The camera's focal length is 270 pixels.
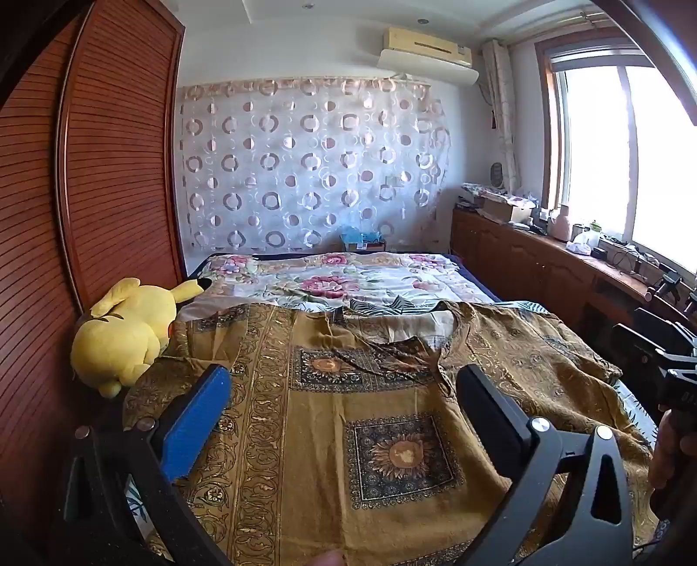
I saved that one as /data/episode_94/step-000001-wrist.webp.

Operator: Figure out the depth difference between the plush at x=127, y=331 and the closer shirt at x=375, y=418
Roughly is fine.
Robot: 21 cm.
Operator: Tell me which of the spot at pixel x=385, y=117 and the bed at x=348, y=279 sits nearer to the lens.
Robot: The nearer one is the bed at x=348, y=279.
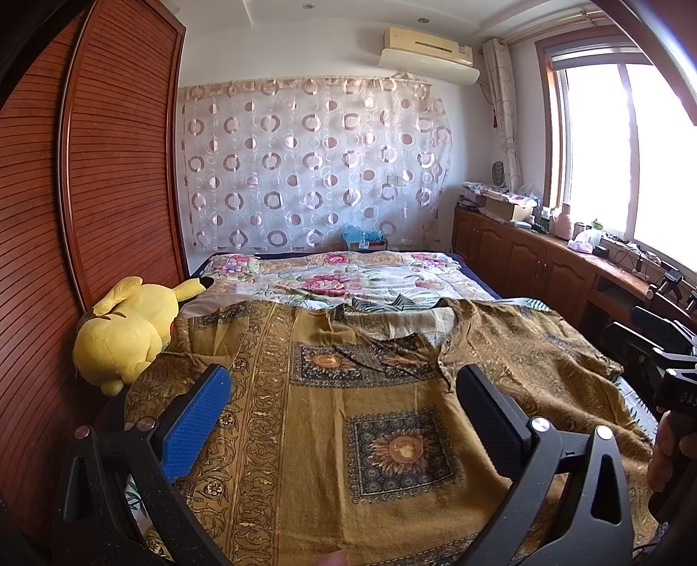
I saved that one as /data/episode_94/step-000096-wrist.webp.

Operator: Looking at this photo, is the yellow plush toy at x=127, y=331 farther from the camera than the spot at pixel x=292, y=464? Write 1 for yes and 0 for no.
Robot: 1
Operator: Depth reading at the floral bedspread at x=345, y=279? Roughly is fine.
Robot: 124 cm, roughly.
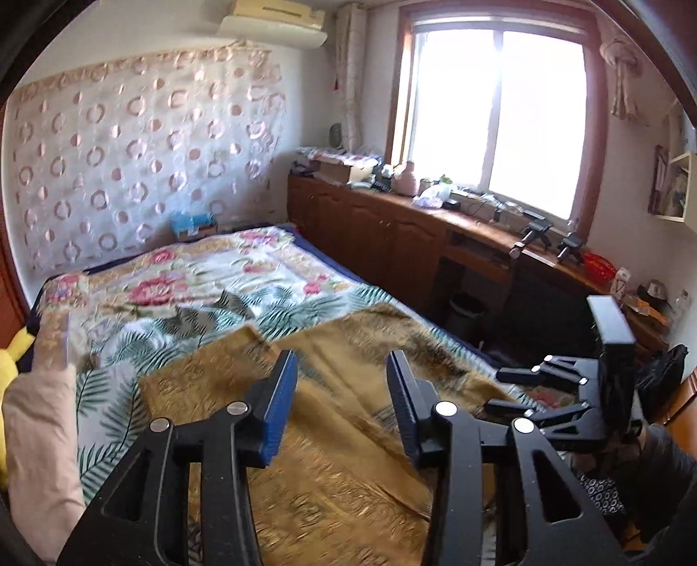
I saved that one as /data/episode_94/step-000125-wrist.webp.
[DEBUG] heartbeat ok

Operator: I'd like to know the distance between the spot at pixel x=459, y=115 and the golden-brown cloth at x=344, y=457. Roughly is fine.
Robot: It comes to 187 cm.
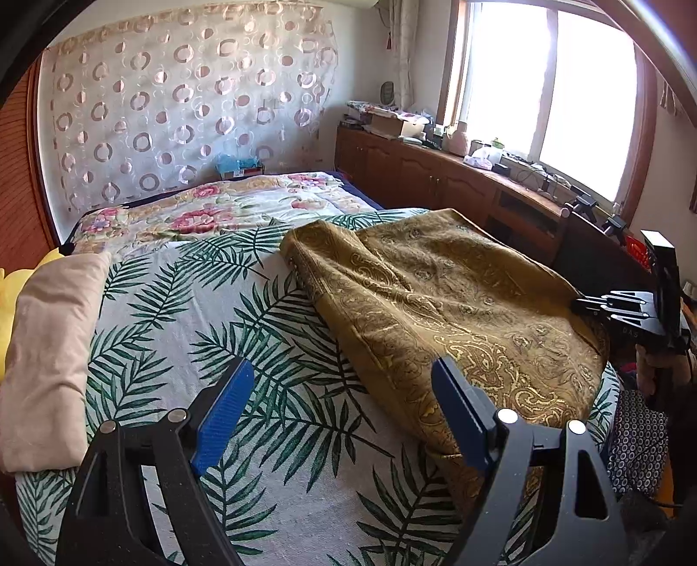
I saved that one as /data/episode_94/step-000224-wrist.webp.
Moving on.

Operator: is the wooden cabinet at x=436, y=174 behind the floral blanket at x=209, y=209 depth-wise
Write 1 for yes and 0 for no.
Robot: 1
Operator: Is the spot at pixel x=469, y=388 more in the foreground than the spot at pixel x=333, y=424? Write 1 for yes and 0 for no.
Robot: 1
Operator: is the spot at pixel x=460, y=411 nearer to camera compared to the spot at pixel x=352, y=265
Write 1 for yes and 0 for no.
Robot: 1
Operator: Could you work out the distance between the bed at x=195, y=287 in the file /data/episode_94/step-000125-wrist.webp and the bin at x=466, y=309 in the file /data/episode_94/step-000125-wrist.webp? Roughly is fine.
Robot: 139 cm
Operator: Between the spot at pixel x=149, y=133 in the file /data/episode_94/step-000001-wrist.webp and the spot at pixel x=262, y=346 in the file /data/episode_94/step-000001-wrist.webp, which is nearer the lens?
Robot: The spot at pixel x=262, y=346 in the file /data/episode_94/step-000001-wrist.webp.
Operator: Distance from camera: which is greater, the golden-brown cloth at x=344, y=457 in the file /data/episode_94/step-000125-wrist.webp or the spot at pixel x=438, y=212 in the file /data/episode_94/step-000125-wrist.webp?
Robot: The spot at pixel x=438, y=212 in the file /data/episode_94/step-000125-wrist.webp is farther.
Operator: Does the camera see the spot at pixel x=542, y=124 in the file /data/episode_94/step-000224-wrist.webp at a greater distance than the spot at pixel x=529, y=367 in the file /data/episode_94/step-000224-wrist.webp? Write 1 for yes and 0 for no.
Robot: 1
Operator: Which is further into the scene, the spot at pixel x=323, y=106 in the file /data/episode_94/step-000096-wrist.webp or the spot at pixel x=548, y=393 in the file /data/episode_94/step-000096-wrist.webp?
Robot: The more distant is the spot at pixel x=323, y=106 in the file /data/episode_94/step-000096-wrist.webp.
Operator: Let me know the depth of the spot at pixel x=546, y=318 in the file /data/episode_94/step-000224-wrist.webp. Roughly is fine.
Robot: Approximately 24 cm.
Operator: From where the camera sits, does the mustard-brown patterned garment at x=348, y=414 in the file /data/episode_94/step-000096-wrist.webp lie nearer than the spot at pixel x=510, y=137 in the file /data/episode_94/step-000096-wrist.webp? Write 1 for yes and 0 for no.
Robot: 1
